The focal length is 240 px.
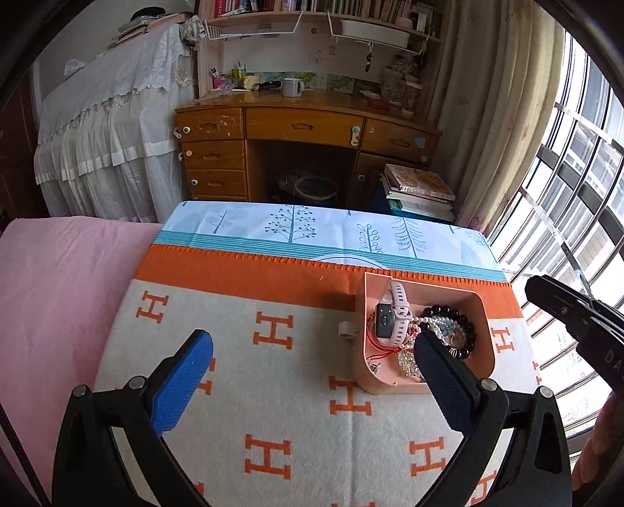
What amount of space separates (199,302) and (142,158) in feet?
3.458

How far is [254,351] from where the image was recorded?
25.4 centimetres

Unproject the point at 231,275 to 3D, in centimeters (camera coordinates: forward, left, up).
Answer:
(32.0, 11.0, -1.5)

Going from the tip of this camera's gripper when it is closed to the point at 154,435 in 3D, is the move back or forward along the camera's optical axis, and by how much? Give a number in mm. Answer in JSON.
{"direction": "back", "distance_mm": 88}

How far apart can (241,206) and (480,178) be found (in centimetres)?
69.7

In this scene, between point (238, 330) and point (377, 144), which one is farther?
point (377, 144)

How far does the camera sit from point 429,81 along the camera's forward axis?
2.759 ft

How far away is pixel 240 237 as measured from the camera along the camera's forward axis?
37.2 centimetres

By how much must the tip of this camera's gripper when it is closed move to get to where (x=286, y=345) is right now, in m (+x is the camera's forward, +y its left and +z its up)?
(0.133, 0.028, -0.058)

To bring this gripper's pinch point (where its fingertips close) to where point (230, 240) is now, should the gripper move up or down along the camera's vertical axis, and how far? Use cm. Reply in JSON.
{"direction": "up", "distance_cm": 7.4}

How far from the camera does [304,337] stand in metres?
0.272

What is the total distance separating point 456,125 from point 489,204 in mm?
441

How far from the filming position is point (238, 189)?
3.698 ft

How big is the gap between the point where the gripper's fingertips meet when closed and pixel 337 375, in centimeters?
14.7

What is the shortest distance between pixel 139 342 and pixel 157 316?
1.77 inches

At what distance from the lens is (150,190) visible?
38.35 inches

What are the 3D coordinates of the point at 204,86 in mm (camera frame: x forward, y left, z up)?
(936, 575, 962)

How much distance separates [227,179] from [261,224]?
0.838 metres

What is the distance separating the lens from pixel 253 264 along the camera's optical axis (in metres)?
0.335

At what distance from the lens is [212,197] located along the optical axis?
3.817 ft

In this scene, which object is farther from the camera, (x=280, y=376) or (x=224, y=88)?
(x=224, y=88)

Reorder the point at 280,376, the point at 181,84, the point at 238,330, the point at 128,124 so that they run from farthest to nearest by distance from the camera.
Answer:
the point at 181,84, the point at 128,124, the point at 238,330, the point at 280,376

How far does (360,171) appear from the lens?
3.272 feet

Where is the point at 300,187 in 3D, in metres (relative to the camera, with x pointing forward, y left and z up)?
(1.238, 0.054, 0.415)

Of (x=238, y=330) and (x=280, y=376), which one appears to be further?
(x=238, y=330)

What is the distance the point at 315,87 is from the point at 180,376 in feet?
5.006

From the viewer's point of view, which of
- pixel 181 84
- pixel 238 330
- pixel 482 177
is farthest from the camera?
pixel 181 84
